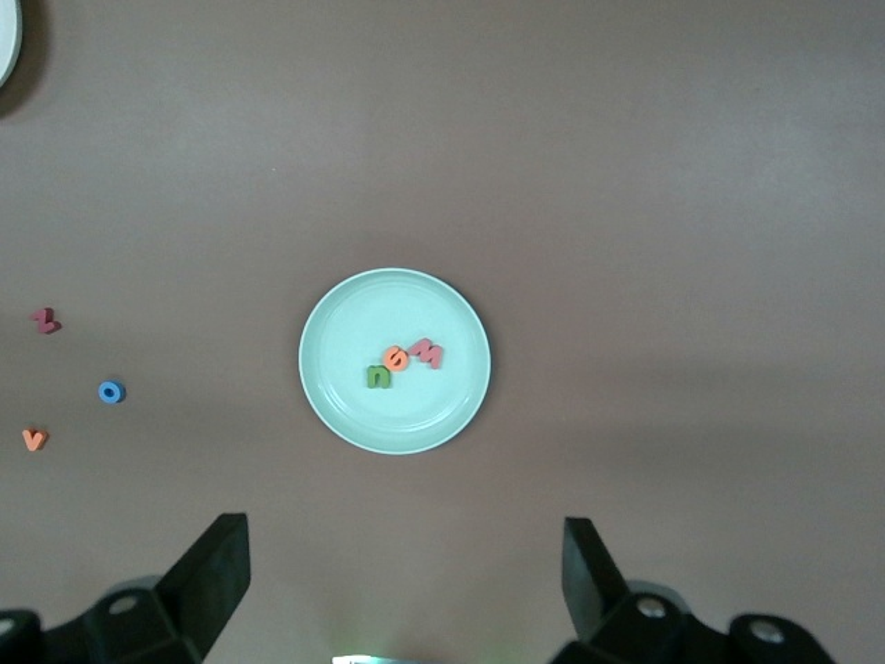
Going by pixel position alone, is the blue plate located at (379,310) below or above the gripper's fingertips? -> above
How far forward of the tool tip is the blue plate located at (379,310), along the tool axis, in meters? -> roughly 0.405 meters
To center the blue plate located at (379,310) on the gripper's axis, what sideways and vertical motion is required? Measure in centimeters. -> left by 5.5 centimeters; up by 3.8 centimeters
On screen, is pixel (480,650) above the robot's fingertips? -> no
